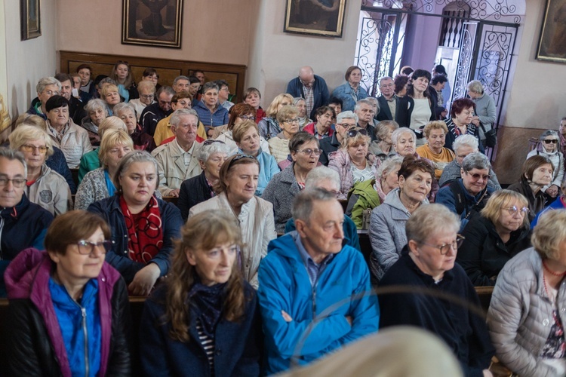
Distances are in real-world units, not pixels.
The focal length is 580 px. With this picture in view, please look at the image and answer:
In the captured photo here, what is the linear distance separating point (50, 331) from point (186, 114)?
3196mm

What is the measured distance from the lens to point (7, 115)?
605 centimetres

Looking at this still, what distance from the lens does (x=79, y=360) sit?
7.57 ft

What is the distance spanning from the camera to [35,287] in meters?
2.23

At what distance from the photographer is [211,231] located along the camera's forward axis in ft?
7.66

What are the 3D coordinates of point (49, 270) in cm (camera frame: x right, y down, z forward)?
(-93, 33, 230)

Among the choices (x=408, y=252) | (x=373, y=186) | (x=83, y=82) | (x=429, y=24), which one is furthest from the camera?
(x=429, y=24)

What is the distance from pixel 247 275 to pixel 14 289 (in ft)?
4.53

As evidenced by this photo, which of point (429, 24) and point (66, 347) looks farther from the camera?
point (429, 24)

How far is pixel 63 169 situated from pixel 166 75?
21.9 ft

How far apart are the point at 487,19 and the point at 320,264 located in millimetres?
9450

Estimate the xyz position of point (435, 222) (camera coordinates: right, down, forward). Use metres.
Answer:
(0.71, 0.16, 2.72)

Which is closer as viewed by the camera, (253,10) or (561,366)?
(561,366)

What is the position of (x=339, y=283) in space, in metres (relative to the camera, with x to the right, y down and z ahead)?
(0.26, 0.44, 2.65)

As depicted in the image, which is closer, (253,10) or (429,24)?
(253,10)

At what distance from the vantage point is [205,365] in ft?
7.84

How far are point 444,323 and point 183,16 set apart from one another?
9310 mm

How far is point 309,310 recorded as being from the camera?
263 centimetres

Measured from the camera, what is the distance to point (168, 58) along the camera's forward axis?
10.8 m

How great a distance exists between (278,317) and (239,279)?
24 centimetres

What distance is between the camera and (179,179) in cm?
506

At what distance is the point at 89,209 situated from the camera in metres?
3.12

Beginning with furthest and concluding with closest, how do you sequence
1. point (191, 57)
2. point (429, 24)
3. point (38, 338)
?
point (429, 24), point (191, 57), point (38, 338)
